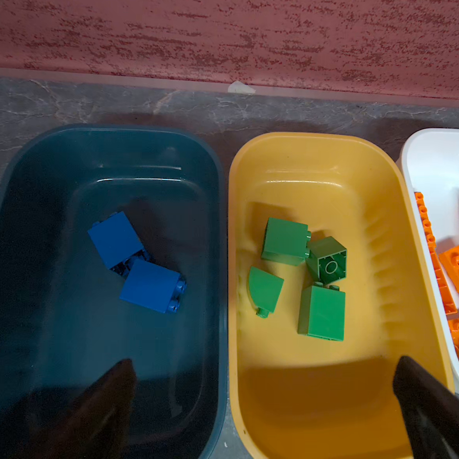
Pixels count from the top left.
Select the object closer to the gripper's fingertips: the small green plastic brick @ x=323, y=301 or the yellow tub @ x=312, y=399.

The small green plastic brick

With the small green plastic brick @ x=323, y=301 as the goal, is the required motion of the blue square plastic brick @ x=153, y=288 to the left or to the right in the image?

Right

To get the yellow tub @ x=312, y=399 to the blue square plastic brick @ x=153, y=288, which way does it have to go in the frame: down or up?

Up

